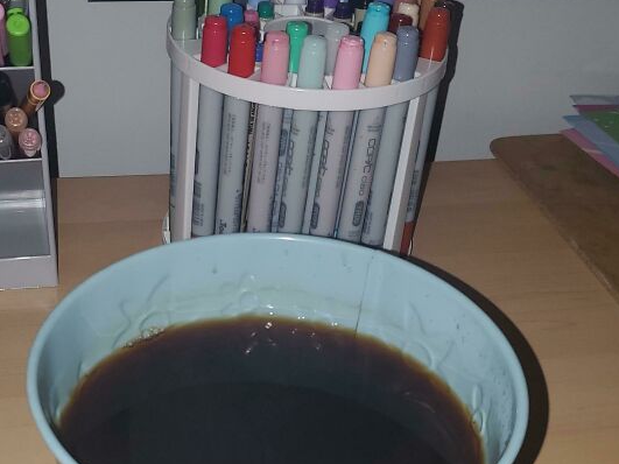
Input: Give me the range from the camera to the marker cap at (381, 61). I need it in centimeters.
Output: Close to 69.0 cm.
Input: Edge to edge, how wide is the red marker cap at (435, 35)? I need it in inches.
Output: 0.5 in, roughly.
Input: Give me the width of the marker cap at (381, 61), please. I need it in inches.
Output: It's about 0.5 in across.
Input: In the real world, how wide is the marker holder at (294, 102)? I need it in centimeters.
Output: 11.5 cm, roughly.
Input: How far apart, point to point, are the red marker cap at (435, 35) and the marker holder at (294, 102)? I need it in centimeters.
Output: ~7.9 cm
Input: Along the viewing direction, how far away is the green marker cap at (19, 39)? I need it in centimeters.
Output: It's 70.6 cm away.
